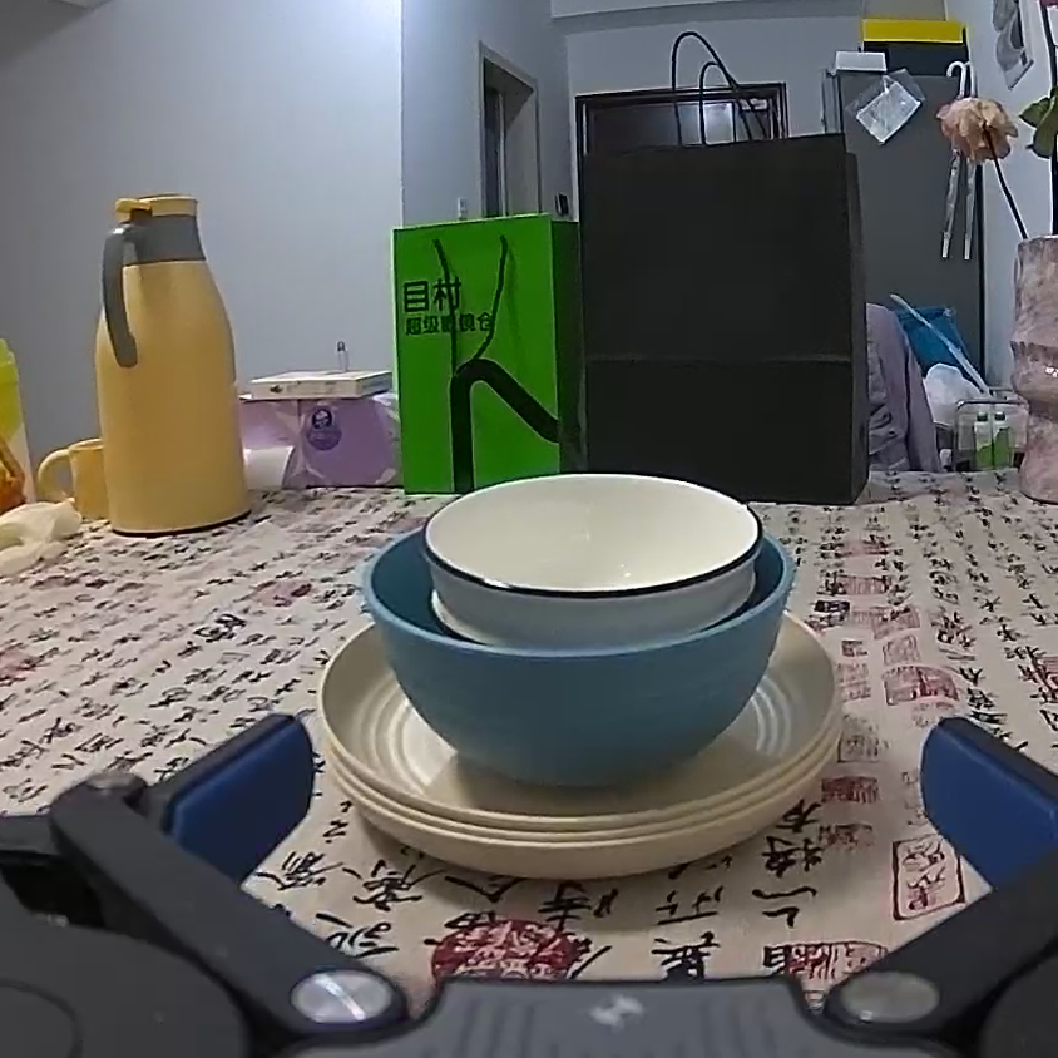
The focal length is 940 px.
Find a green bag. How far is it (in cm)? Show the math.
Position in the image: (488, 298)
Edge pixels: (397, 356), (580, 351)
Span in pixels = √((580 - 397)² + (356 - 351)²) = 183 px
True span ≈ 19.5 cm
Depth = focal length · true span / span in pixels = 940 · 19.5 / 183 = 100.2 cm
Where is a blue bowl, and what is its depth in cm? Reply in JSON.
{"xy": [586, 717], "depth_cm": 27.7}
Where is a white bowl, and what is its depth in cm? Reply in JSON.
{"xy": [586, 559], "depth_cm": 37.0}
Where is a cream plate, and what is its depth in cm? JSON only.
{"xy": [787, 711], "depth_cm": 36.3}
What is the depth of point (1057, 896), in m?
0.067
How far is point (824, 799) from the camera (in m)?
0.346
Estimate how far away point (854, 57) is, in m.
3.201
